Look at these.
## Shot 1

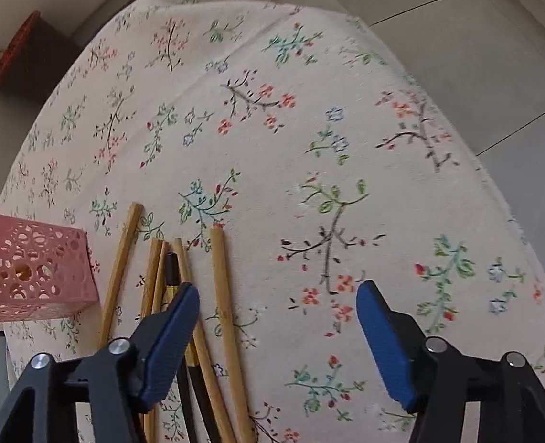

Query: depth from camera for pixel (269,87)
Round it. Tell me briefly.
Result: Roughly 7 inches from the viewpoint.
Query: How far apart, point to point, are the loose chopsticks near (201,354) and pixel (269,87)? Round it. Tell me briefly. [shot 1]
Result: About 7 inches, straight-line.
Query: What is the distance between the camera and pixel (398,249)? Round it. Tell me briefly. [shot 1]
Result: Estimated at 6 inches.
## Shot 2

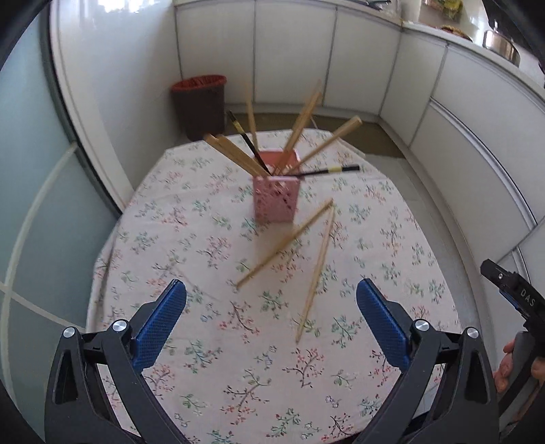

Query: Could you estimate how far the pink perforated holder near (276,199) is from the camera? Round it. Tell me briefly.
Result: 13 inches from the camera.
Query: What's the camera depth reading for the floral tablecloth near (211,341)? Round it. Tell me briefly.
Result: 9 inches or so.
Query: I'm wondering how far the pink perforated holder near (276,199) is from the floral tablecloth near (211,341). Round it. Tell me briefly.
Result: About 9 inches.
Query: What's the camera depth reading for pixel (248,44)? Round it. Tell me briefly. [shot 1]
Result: Roughly 8 inches from the viewpoint.
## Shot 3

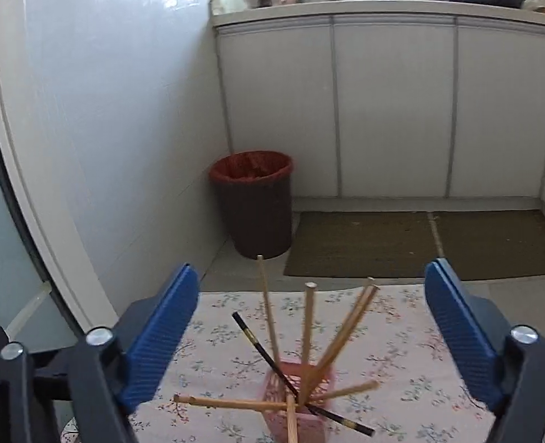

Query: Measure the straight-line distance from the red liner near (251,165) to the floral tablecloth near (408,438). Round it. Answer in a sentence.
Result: It's about 39 inches.
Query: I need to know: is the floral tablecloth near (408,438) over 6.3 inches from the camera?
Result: Yep
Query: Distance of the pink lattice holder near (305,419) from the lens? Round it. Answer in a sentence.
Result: It's 12 inches away.
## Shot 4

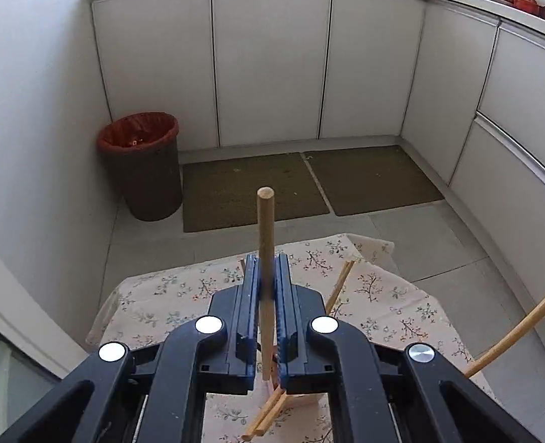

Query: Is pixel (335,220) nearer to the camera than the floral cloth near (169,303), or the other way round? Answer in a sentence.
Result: The floral cloth near (169,303) is in front.
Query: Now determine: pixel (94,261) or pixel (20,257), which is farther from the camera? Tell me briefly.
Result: Pixel (94,261), I'd say.
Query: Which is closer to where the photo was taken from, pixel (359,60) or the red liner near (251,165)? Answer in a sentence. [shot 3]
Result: I'd say pixel (359,60).
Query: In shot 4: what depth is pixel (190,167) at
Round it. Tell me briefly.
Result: About 48 inches.
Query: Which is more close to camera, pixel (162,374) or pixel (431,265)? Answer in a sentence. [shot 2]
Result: It's pixel (162,374).
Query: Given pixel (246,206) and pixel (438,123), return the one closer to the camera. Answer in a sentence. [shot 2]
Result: I'd say pixel (246,206).
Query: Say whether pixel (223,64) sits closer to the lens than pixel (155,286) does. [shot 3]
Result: Nope
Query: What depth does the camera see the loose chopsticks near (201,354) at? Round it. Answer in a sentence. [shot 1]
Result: It's 7 inches away.
